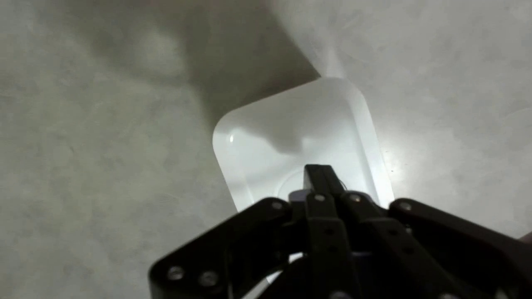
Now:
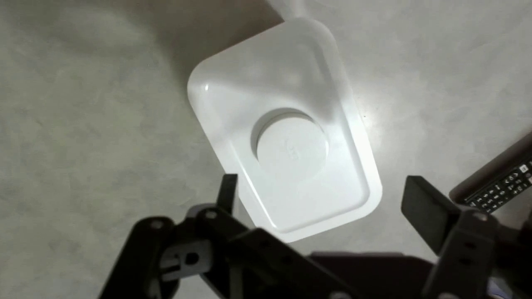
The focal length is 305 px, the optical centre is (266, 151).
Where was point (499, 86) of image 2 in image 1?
out of view
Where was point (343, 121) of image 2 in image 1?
[370, 184]
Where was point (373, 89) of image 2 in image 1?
[402, 144]
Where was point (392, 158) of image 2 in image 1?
hidden
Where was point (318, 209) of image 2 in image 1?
hidden
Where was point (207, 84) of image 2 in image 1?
[232, 136]
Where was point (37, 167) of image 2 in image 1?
[63, 191]
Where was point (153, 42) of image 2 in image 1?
[187, 83]
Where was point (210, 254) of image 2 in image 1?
on the gripper
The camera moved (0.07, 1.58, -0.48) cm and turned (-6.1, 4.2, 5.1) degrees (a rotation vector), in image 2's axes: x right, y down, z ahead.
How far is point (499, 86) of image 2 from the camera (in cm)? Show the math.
Match in image 1: out of view, so can't triangulate
Depth ≈ 37.5 cm
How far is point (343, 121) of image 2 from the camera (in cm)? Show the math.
Match in image 1: (370, 184)
Lens distortion: small
Without the rotation = (370, 184) rotated by (6.1, -4.2, -5.1) degrees = (346, 143)
Disparity in y = 143 - 121 = 22 px
Pixels from centre = 143 - 151 = -8 px
Depth = (focal length × move down - pixels from centre × move ahead) / disparity = (305 × 1.58 - (-8) × (-0.48)) / 22 = (481.9 - 3.84) / 22 = 478.06 / 22 = 21.7 cm
